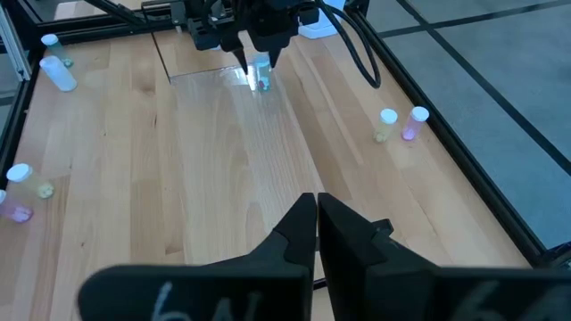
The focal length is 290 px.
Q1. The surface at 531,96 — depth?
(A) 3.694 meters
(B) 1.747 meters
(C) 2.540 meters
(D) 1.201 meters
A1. B

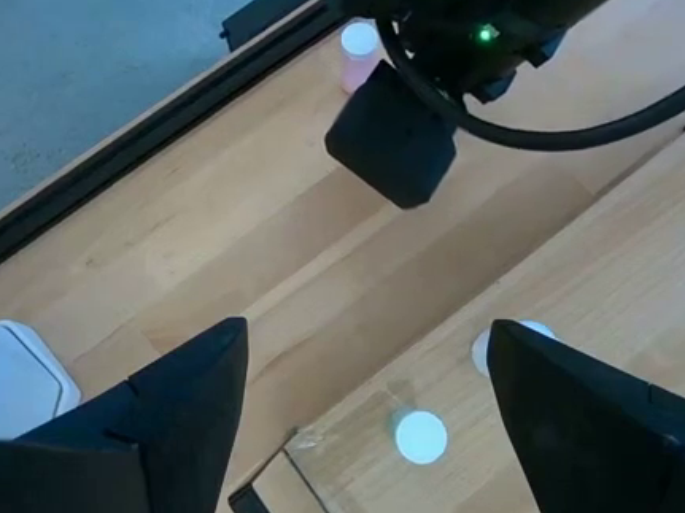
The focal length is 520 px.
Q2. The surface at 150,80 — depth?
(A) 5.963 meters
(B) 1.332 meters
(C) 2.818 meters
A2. B

